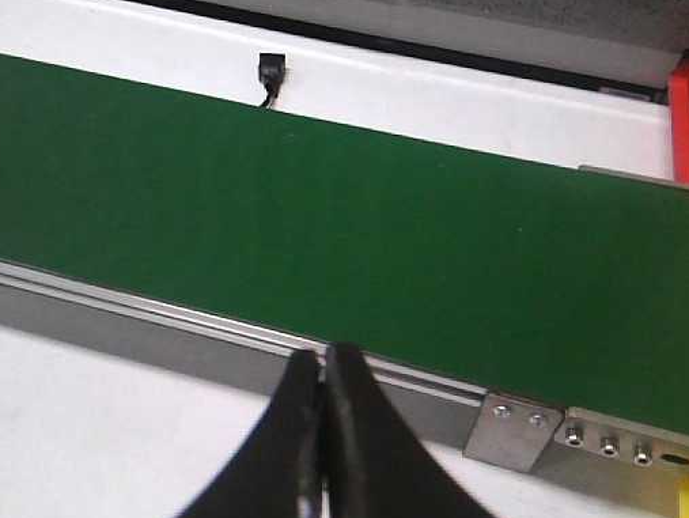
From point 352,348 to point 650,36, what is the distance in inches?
18.29

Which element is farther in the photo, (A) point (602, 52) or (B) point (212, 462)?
(A) point (602, 52)

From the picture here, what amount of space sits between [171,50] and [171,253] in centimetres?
27.6

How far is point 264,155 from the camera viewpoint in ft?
1.251

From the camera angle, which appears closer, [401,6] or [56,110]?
[56,110]

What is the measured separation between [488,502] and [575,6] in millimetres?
343

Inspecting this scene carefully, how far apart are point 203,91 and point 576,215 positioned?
0.302 meters

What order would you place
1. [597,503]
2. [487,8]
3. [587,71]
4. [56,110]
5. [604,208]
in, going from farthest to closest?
[587,71] → [487,8] → [56,110] → [604,208] → [597,503]

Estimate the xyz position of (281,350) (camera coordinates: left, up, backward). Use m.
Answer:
(0.030, -0.043, -0.320)

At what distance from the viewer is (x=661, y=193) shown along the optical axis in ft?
1.229

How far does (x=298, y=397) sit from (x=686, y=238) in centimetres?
32.2

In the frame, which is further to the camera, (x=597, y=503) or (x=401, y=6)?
(x=401, y=6)

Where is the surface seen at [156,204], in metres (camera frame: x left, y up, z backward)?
(0.101, 0.029, -0.356)

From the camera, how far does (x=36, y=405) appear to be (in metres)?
0.361

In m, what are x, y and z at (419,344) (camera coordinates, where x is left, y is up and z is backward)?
(-0.034, -0.039, -0.313)

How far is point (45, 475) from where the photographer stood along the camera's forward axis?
33.9 cm

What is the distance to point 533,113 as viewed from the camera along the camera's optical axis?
1.696ft

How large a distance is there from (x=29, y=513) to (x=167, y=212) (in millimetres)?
159

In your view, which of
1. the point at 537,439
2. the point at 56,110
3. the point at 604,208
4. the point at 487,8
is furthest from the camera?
the point at 487,8

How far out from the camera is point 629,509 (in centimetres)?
34.1

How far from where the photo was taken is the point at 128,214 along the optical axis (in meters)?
0.351

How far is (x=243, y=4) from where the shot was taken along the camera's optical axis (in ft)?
1.862

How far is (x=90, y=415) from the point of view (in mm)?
358
